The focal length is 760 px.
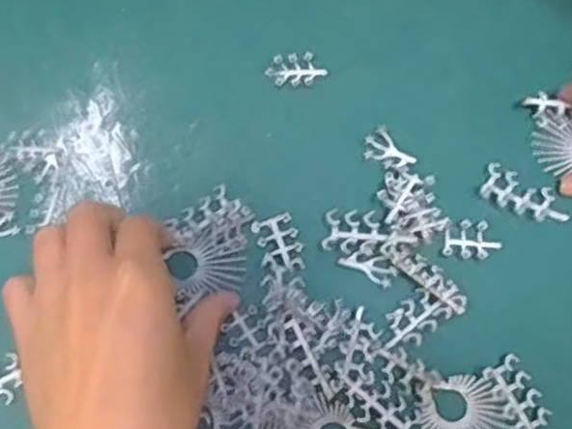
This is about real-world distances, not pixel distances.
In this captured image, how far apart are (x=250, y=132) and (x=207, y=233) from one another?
57 millimetres

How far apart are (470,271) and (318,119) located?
0.104 metres

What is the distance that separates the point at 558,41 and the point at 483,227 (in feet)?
0.365

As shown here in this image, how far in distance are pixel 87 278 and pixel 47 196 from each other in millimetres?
92

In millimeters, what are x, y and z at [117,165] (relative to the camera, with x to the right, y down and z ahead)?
(-82, -24, 368)

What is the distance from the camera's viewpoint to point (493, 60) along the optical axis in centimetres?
40.1

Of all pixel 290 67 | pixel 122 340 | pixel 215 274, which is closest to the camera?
pixel 122 340

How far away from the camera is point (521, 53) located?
40.3cm

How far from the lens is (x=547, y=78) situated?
1.306 feet

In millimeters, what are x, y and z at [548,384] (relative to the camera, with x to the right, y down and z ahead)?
(118, 77, 347)

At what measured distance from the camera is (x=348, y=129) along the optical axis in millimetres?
382

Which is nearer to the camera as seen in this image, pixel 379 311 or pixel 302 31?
pixel 379 311

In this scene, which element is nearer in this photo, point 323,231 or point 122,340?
point 122,340

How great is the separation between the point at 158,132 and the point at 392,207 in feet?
0.390

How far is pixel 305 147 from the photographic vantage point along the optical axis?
376 mm

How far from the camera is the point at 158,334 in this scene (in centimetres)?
27.0

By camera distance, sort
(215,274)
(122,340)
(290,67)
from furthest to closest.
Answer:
(290,67), (215,274), (122,340)

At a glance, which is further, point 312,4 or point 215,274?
point 312,4

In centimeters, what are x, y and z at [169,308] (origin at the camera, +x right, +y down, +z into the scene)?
(-4.3, 3.5, 27.9)

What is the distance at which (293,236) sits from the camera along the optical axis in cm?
35.8

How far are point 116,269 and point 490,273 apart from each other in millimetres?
177

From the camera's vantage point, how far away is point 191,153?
0.372m

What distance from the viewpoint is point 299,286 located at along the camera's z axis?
1.143ft
